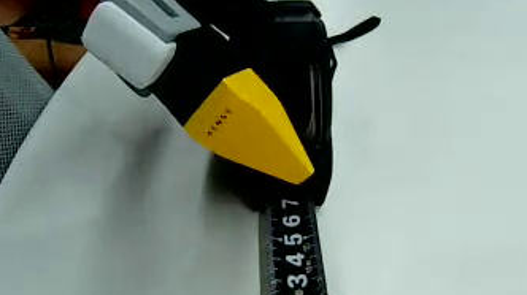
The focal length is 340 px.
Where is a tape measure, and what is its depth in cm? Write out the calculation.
Location: (291, 245)
Opposite edges: (268, 283), (325, 274)
Span in pixels = sqrt((325 - 268)**2 + (283 - 274)**2) = 58 px
Actual span ~ 2.2 cm
Distance from the camera = focal length * actual span / span in pixels = 340 * 2.2 / 58 = 12.9 cm
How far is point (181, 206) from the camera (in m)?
0.168
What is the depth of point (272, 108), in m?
0.122
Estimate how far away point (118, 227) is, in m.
0.158
